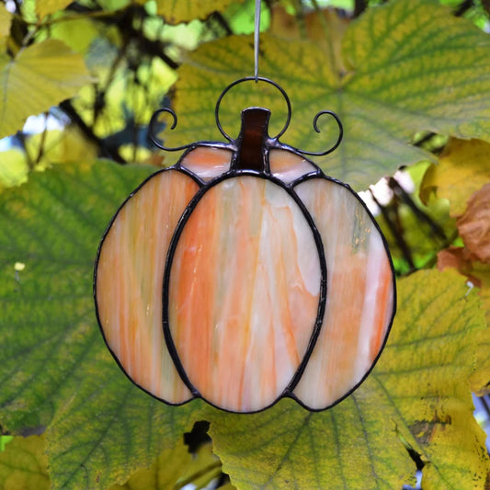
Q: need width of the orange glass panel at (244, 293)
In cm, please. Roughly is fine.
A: 8
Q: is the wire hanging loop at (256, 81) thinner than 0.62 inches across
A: no
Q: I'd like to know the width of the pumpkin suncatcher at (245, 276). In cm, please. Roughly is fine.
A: 15
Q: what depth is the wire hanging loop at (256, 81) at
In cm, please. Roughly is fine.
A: 51
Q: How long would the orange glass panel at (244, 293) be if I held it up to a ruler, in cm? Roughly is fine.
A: 12
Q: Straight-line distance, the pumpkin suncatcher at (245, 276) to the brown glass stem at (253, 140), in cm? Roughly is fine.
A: 7
